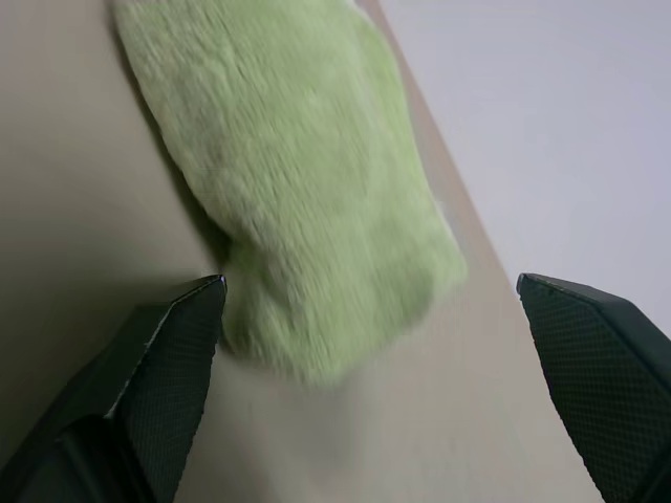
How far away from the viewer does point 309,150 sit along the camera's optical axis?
9.3 centimetres

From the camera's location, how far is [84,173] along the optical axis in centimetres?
8.7

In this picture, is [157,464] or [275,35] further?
[275,35]

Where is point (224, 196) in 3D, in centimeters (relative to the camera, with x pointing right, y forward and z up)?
(-2.3, 8.5, 1.2)

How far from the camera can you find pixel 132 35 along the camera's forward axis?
9.1 cm

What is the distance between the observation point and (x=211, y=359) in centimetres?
8.6

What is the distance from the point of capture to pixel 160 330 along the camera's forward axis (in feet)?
0.220

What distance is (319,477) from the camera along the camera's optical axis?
114 mm

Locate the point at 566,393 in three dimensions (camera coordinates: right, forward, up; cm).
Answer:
(4.6, 8.2, -2.8)

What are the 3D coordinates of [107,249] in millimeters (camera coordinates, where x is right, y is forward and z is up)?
(-48, 87, 1)

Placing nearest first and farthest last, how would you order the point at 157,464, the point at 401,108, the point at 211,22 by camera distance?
the point at 157,464, the point at 211,22, the point at 401,108

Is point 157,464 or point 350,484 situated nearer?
point 157,464

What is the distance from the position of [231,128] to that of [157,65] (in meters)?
0.024

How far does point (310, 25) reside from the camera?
0.323 feet

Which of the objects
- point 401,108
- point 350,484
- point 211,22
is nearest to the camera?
point 211,22

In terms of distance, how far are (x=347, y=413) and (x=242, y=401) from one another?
49 mm

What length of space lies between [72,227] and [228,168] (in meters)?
0.033

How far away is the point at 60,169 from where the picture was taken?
83 mm

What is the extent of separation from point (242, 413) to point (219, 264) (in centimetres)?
3.6

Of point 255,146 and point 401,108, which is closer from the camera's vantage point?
point 255,146

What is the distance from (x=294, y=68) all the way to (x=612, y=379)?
8.7 centimetres

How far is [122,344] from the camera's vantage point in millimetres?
64
